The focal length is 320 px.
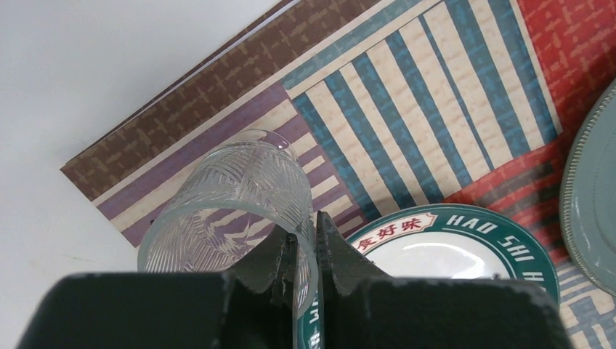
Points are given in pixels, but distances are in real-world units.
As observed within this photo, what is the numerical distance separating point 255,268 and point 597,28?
26.2 cm

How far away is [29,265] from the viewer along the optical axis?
24.3cm

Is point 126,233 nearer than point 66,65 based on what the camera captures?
No

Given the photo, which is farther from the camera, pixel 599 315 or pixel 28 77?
pixel 599 315

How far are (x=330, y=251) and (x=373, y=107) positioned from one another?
144 mm

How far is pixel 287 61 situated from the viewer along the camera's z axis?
8.02 inches

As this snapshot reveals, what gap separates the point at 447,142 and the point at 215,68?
6.52 inches

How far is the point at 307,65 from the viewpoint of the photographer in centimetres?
20.5

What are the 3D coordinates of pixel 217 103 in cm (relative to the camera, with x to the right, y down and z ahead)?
(-6.3, -4.9, 21.1)

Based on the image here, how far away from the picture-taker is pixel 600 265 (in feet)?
0.774

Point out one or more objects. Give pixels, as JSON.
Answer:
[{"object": "clear cut-pattern glass tumbler", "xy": [233, 197]}]

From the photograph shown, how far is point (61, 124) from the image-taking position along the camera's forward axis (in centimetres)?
21.2

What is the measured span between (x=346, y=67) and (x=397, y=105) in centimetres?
4.3

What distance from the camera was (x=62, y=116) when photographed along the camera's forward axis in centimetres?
21.1

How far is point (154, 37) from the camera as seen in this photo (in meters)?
0.198

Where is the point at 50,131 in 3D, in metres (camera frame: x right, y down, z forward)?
(-0.179, -0.031, 0.214)

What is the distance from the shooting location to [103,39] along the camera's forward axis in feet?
0.649

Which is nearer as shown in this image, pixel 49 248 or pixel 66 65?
pixel 66 65
